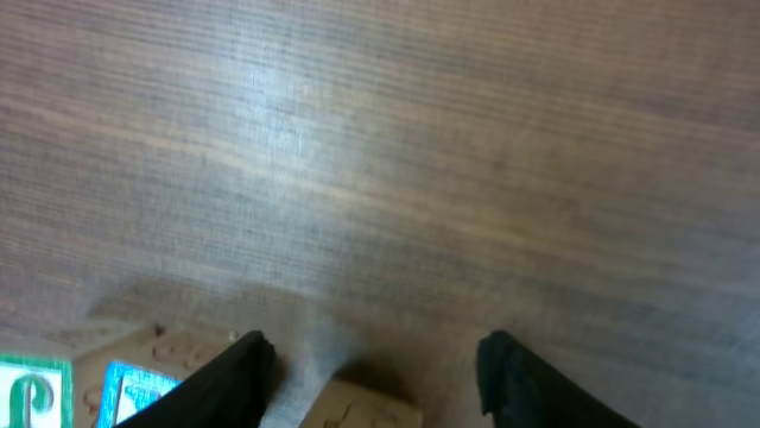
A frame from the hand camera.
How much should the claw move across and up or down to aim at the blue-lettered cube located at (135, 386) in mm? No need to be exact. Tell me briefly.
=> You'd go 60 mm to the left and 7 mm down.
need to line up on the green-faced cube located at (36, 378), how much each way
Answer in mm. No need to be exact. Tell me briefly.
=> Translate 88 mm to the left and 9 mm down.
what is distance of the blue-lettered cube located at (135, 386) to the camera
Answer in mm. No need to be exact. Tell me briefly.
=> Around 94 mm.
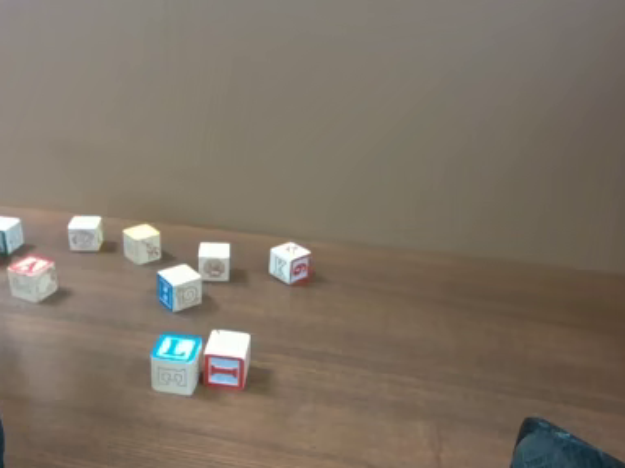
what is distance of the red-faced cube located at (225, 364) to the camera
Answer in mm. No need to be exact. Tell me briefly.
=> Around 378 mm.
